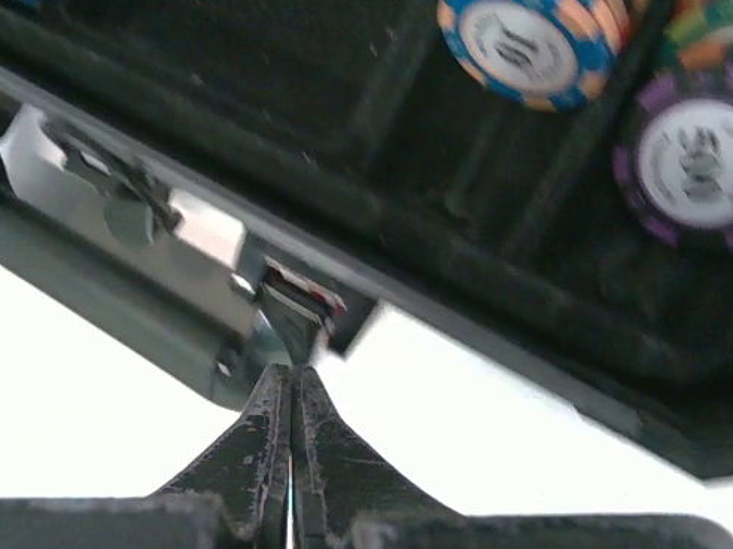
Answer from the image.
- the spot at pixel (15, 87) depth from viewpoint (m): 0.156
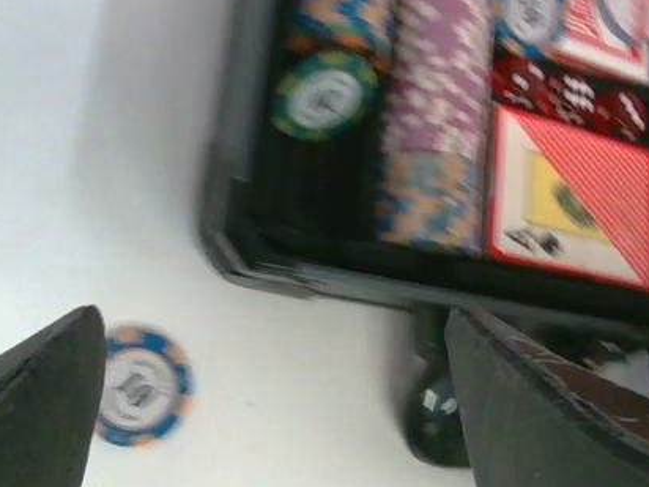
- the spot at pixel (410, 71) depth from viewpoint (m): 0.258
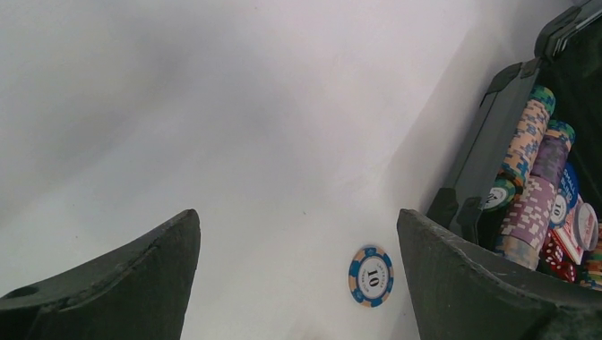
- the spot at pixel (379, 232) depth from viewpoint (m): 0.271
